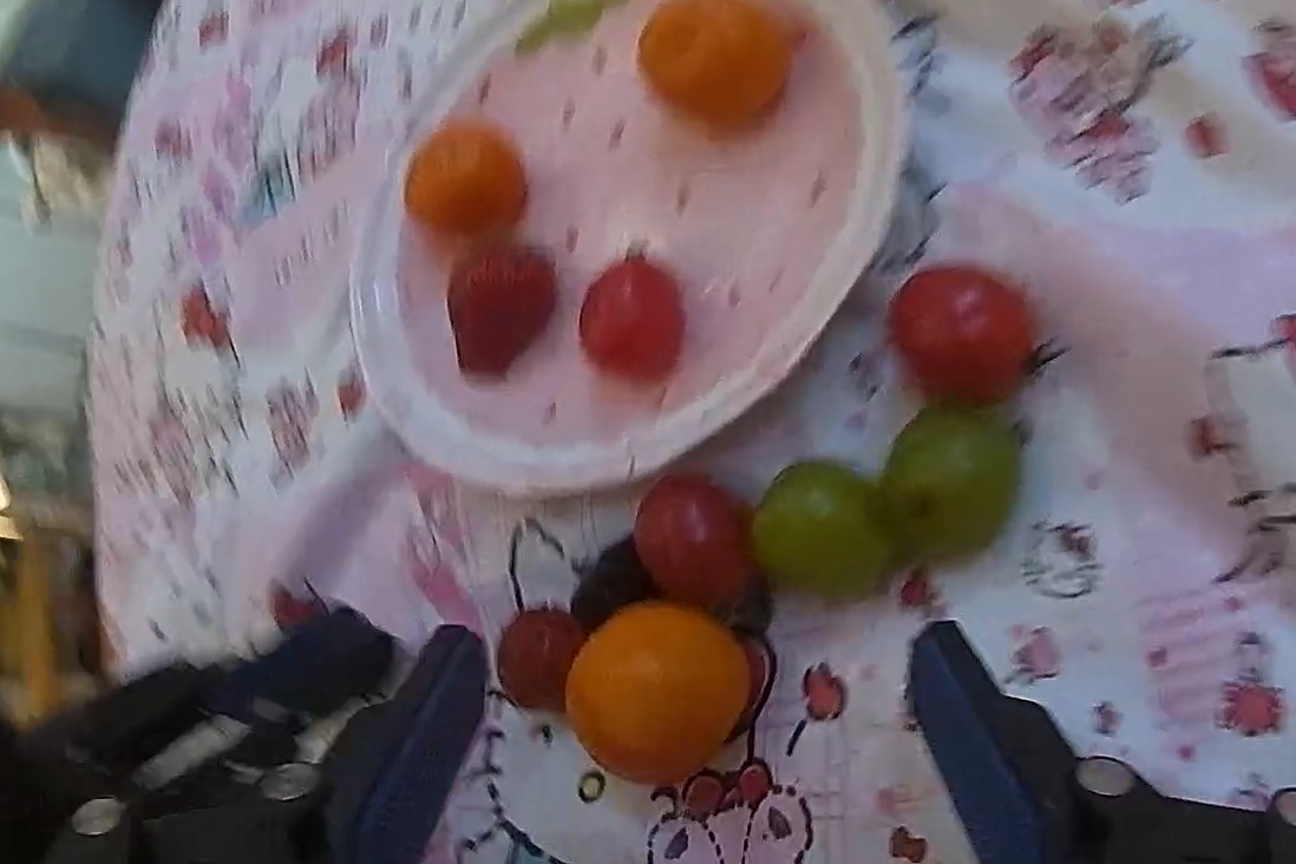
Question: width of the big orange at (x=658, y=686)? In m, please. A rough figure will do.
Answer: Close to 0.04 m.

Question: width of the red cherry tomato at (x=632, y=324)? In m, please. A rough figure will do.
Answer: Close to 0.03 m.

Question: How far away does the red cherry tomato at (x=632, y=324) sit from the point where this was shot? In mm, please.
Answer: 191 mm.

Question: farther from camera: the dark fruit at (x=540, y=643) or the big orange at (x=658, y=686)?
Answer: My answer is the dark fruit.

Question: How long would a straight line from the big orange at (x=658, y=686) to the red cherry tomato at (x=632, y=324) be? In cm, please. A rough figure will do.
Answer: Approximately 9 cm.

